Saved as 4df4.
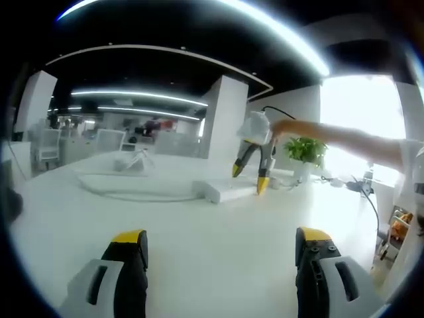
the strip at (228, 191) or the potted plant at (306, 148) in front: the strip
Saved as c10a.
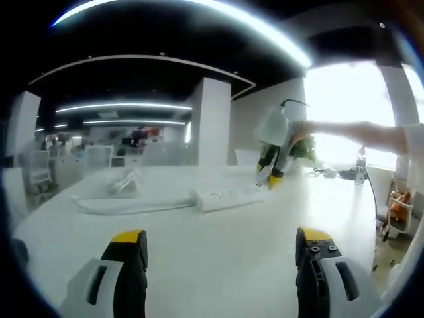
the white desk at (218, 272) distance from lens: 119 mm
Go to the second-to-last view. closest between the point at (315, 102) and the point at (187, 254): the point at (187, 254)
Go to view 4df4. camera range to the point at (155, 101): 3694 mm
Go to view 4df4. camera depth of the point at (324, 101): 1683 mm
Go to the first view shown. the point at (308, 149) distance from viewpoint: 847 mm
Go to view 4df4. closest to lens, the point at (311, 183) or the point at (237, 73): the point at (311, 183)
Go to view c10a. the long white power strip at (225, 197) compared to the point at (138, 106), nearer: the long white power strip at (225, 197)
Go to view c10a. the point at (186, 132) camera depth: 4157 mm
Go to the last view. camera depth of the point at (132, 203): 284 mm
